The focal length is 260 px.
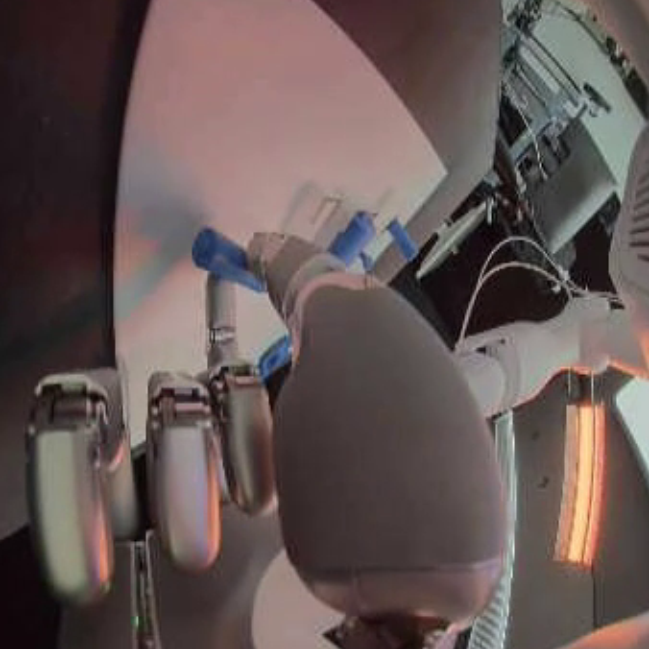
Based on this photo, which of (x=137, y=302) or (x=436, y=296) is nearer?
(x=137, y=302)

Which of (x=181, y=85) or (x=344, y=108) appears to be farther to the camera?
(x=344, y=108)

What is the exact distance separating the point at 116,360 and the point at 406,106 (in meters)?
0.237

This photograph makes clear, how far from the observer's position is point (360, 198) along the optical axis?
209mm

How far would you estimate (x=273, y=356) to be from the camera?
1.274 feet

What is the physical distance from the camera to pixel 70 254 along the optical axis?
0.217ft

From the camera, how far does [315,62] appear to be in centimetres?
8.9

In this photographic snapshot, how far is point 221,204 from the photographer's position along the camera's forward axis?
112 millimetres

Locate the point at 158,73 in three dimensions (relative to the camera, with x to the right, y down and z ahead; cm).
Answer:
(-4.6, -6.2, 5.3)

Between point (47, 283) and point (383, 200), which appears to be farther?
point (383, 200)

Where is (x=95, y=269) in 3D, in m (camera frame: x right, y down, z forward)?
(-0.096, -0.021, 0.081)

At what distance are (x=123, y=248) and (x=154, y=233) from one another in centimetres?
1.5

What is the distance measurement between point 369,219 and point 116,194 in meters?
0.165

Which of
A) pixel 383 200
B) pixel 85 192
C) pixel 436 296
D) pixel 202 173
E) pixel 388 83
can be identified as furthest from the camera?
pixel 436 296

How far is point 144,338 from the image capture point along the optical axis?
0.137 metres

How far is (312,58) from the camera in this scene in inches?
3.42

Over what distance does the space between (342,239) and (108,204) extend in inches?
5.96

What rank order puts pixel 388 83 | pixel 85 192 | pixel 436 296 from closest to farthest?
pixel 85 192, pixel 388 83, pixel 436 296

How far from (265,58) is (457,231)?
192.4 cm

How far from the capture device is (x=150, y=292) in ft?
0.376

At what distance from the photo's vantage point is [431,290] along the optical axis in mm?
2517

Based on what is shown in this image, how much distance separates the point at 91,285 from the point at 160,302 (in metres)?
0.044

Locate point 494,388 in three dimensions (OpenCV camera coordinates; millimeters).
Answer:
(263, 73, 351)
